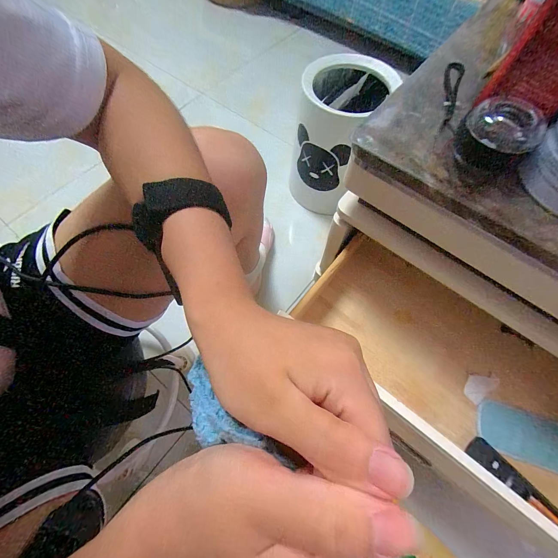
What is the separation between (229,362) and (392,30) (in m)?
1.341

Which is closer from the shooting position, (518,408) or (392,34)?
(518,408)

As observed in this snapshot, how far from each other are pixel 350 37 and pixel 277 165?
0.847m

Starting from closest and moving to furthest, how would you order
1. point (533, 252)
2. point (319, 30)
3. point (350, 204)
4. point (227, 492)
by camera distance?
point (227, 492) < point (533, 252) < point (350, 204) < point (319, 30)

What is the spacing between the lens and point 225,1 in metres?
1.263

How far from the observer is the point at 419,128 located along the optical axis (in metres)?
0.320

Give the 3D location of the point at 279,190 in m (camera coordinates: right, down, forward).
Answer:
(0.001, -0.262, 0.799)

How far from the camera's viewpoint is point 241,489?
10.5 centimetres

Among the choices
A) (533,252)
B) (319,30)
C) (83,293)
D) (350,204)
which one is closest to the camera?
(533,252)

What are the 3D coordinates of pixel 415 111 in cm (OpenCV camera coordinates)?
(16.4, -20.2, 32.6)

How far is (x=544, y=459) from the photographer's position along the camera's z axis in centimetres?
42.2

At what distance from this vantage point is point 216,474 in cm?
11.3

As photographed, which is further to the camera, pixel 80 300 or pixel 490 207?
pixel 80 300

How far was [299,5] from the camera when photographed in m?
1.212

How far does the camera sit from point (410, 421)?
13.51 inches

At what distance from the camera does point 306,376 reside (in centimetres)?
11.8

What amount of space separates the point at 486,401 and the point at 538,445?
0.089m

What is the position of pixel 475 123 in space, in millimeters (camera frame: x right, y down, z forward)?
(195, -154, 268)

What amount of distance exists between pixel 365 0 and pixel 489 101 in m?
1.085

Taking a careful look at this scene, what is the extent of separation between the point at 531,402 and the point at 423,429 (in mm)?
280

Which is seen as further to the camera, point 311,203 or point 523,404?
point 311,203

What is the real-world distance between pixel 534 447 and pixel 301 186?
70.9 centimetres

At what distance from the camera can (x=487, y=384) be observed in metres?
0.469
